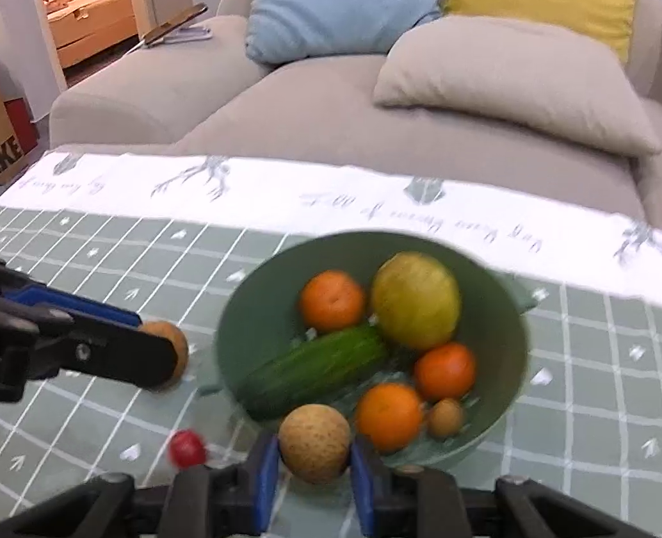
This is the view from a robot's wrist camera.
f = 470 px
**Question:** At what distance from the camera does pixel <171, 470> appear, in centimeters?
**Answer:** 30.1 centimeters

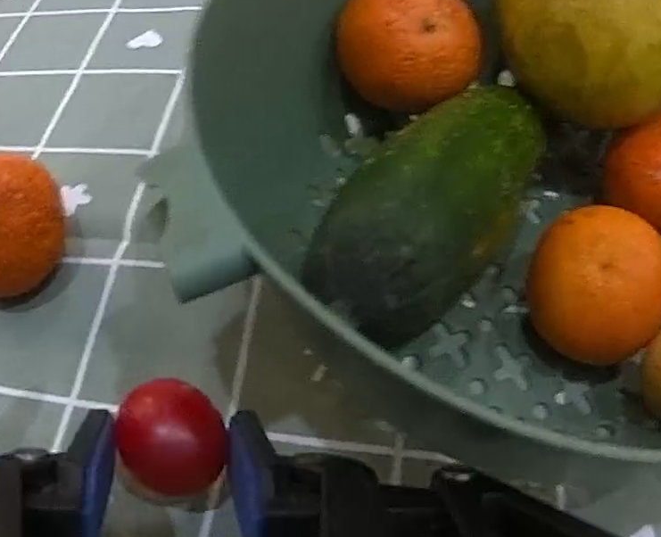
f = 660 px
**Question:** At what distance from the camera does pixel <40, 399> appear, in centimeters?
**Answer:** 18.4 centimeters

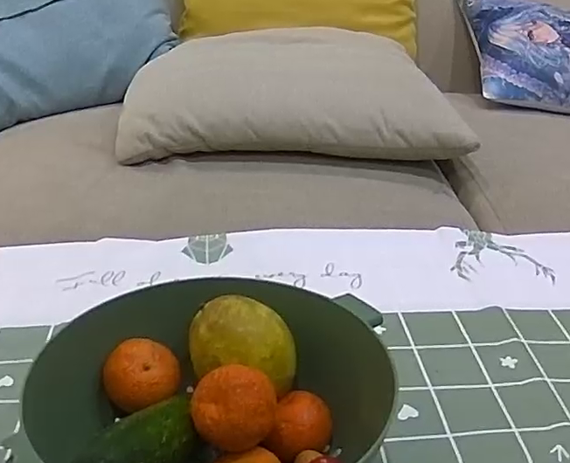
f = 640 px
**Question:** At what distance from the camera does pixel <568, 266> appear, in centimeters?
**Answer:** 62.0 centimeters

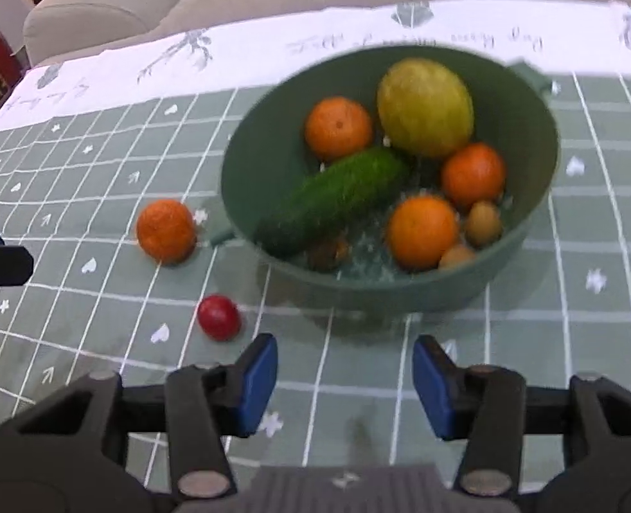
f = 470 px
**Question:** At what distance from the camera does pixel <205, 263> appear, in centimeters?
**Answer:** 34.6 centimeters

